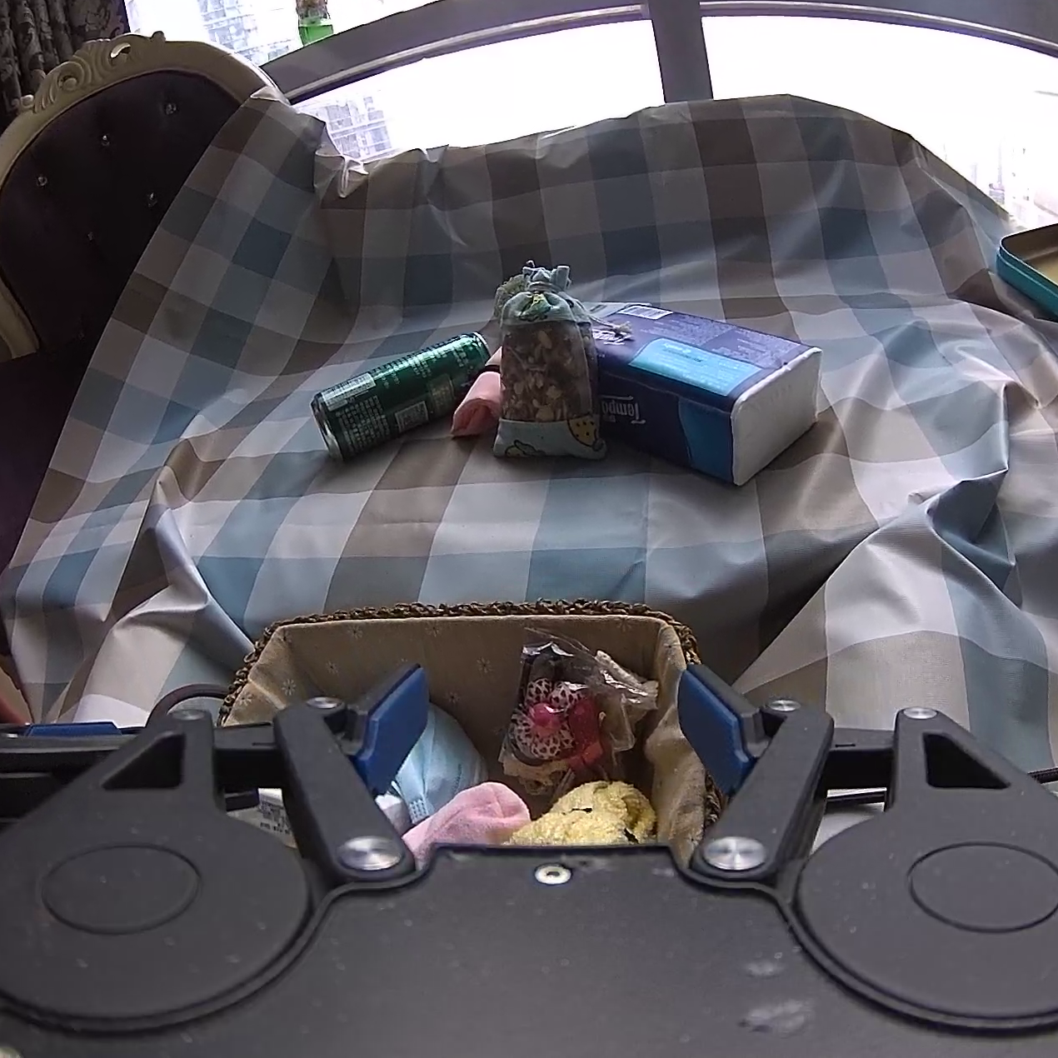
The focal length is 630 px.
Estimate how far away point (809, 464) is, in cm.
34.9
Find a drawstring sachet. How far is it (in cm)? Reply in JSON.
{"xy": [546, 376], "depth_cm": 37.9}
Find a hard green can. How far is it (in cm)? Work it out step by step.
Pixel: (400, 396)
Edges: (320, 432), (486, 358)
Size in pixels = √((486 − 320)² + (432 − 358)²) = 182 px
Real size ≈ 13.8 cm
Distance = focal length × real size ÷ size in pixels = 630 × 13.8 ÷ 182 = 47.8 cm
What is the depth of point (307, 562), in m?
0.376
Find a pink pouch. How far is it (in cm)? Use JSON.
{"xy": [479, 405], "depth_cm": 42.5}
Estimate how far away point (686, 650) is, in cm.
26.5
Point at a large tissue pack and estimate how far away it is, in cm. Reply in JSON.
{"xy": [708, 388], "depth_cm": 32.8}
